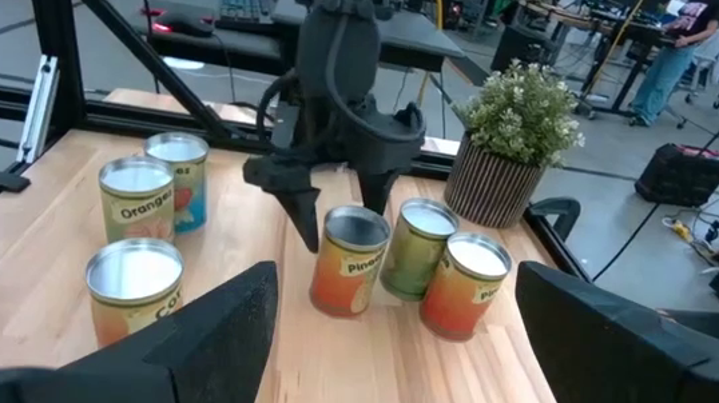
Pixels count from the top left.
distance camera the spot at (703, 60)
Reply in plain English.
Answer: From where the picture was taken, the spot at (703, 60) is about 4572 mm away.
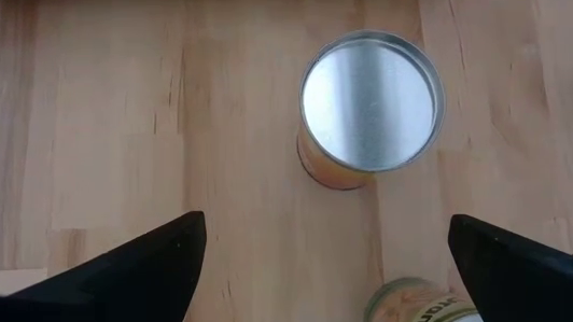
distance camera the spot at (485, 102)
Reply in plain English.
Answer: From where the picture was taken, the spot at (485, 102) is about 259 mm away.
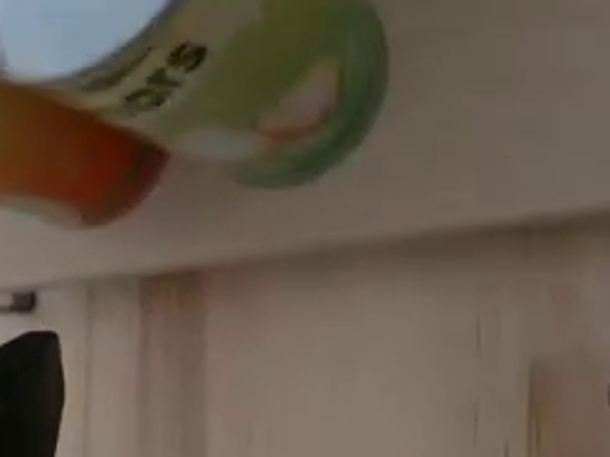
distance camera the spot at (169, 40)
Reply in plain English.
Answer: From where the picture was taken, the spot at (169, 40) is about 148 mm away.
